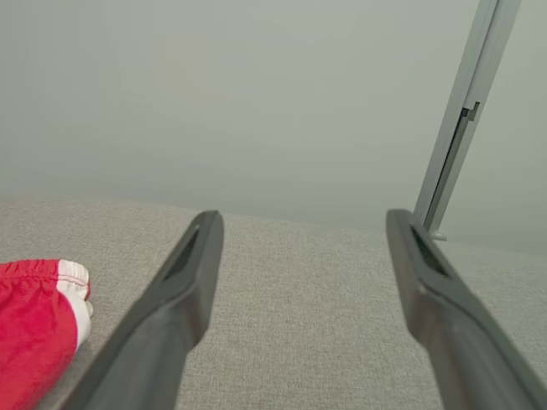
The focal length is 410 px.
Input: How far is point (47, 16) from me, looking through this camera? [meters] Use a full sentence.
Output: From the viewpoint of this photo, point (47, 16) is 0.65 m away.
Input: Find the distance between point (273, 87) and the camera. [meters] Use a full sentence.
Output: The z-distance from the camera to point (273, 87) is 0.68 m.
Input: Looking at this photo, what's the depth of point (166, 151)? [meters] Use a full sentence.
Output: The range from the camera to point (166, 151) is 0.74 m.
